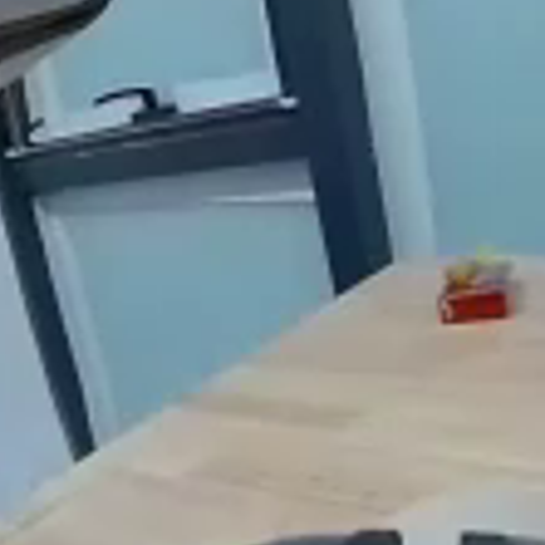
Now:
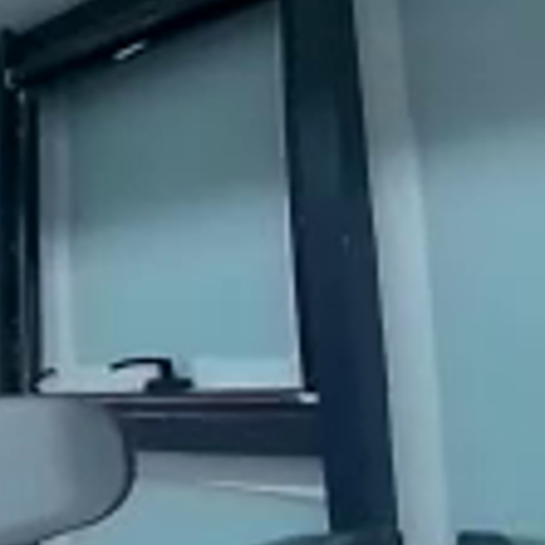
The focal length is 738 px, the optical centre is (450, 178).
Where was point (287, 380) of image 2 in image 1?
[266, 89]
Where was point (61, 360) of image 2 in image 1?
[46, 106]
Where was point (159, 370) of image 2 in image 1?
[142, 100]
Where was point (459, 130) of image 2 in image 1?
out of view
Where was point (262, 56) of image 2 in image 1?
out of view
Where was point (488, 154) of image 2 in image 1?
out of view
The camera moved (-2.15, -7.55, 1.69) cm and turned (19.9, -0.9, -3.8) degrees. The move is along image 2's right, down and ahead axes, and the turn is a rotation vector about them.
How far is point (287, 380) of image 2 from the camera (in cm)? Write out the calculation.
Match in image 1: (266, 89)
Lens distortion: too large to triangulate
Depth by eye: about 115.7 cm
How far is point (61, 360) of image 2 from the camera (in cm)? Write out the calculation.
Match in image 1: (46, 106)
Lens distortion: too large to triangulate
Depth by eye: about 140.8 cm
